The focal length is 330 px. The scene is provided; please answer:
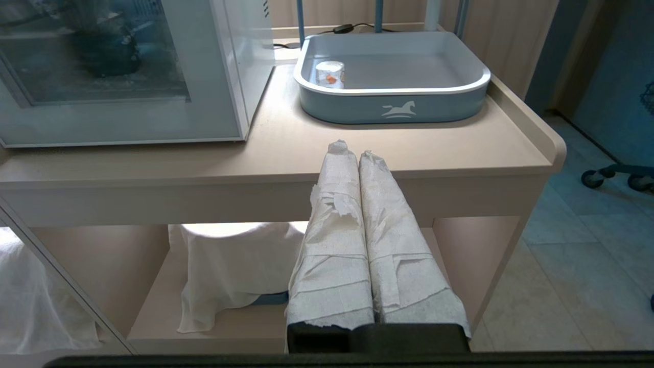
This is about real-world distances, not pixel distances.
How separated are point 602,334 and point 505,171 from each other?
1.12m

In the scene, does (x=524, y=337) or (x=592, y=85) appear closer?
(x=524, y=337)

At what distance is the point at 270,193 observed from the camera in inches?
19.16

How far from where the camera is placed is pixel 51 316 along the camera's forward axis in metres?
0.78

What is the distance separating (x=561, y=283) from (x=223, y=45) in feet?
4.76

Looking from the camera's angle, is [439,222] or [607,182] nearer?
[439,222]

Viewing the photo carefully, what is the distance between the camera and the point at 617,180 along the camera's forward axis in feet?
5.50

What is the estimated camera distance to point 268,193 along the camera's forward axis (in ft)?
1.60

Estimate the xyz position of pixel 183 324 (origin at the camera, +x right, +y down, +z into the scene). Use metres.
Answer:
(-0.355, 0.331, 0.810)

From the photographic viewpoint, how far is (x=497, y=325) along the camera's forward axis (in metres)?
1.18

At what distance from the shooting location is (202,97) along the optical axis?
0.47 m

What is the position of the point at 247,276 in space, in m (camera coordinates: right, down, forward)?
(-0.190, 0.204, 0.773)

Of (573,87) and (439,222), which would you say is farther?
(573,87)

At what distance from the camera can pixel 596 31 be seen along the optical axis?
187.8cm

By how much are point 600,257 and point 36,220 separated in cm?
179.9

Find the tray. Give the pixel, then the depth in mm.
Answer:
[399, 107], 540 mm

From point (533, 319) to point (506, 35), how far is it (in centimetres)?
96.6

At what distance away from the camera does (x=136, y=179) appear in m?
0.47

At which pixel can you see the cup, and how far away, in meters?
(329,72), 0.581 meters
